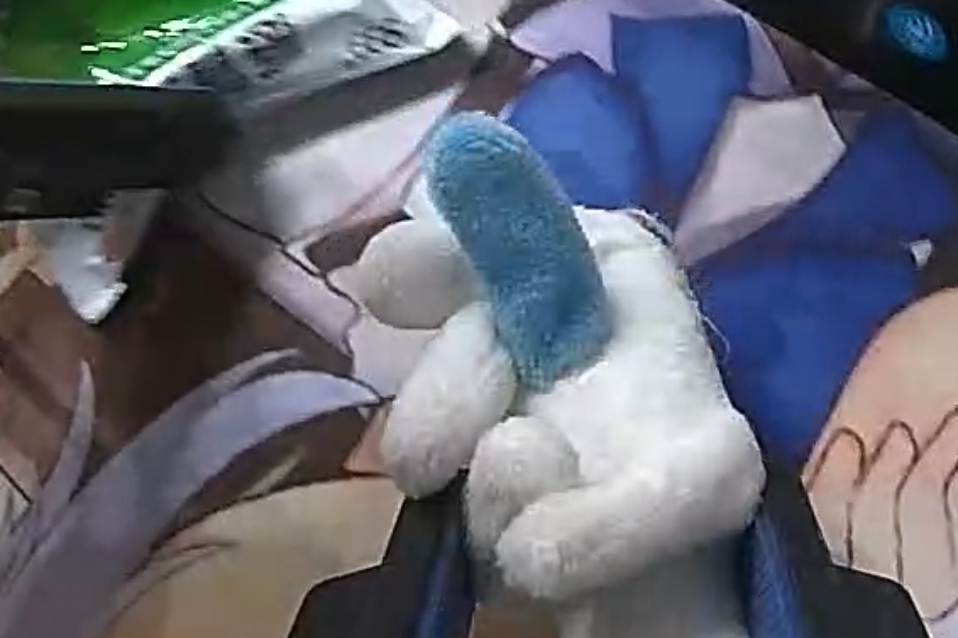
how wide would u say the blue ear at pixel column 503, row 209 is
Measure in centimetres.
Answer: ~1.2 cm
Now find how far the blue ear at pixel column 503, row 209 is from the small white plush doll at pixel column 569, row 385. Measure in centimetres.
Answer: ~2.1 cm
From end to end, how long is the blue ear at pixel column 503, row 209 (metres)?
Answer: ~0.032 m
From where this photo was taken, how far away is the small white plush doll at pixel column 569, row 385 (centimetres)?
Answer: ~11.6 cm
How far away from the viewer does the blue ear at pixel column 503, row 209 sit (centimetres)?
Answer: ~11.2 cm
